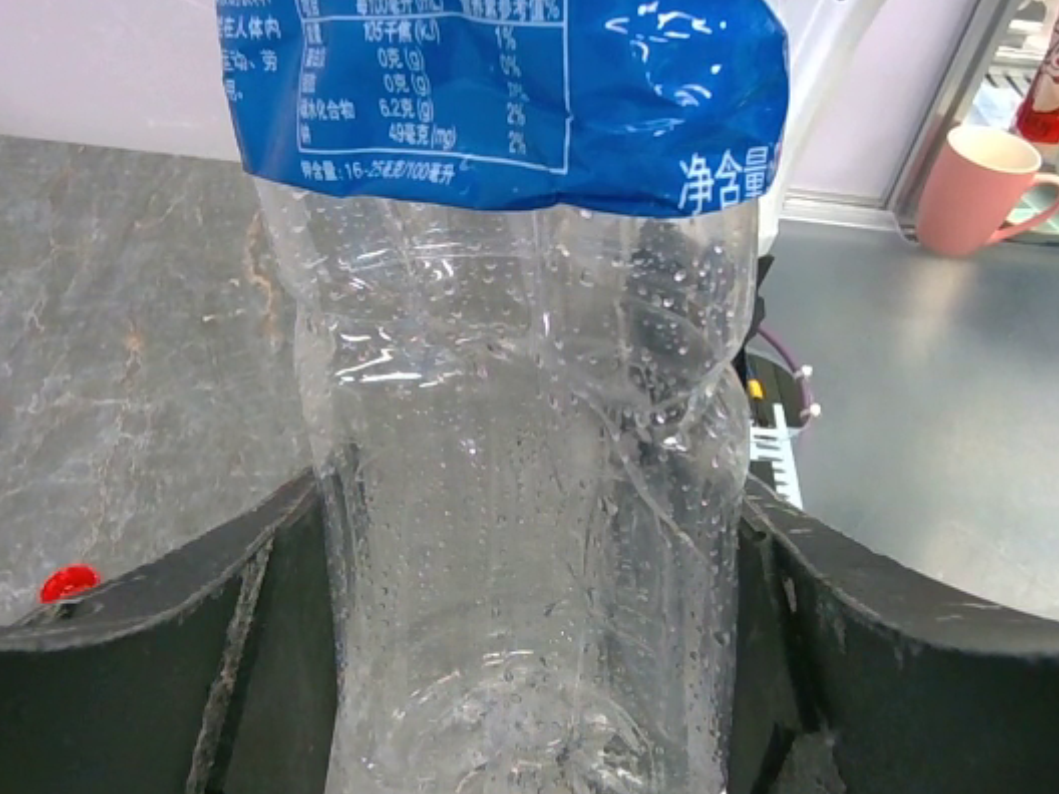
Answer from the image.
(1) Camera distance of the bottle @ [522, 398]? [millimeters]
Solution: 96 millimeters
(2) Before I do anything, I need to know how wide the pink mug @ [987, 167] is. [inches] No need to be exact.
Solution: 5 inches
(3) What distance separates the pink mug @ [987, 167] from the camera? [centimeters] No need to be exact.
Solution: 69 centimeters
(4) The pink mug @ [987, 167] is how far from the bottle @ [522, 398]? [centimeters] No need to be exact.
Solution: 74 centimeters
